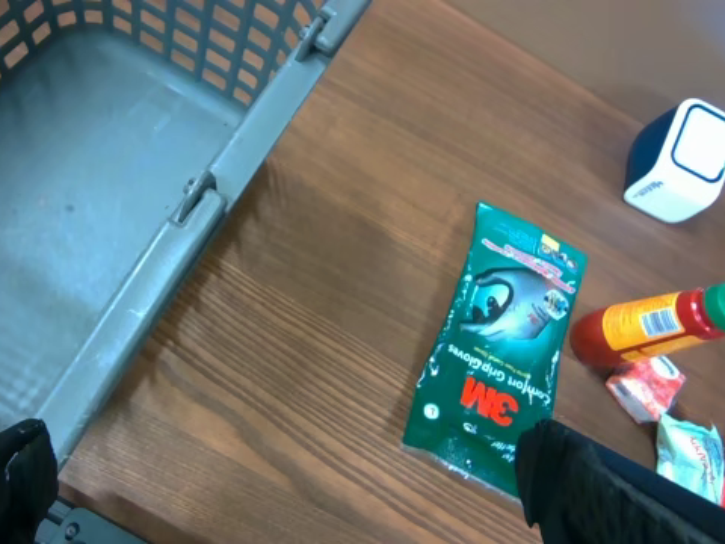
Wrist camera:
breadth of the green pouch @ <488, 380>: 5 inches
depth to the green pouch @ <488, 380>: 19 inches
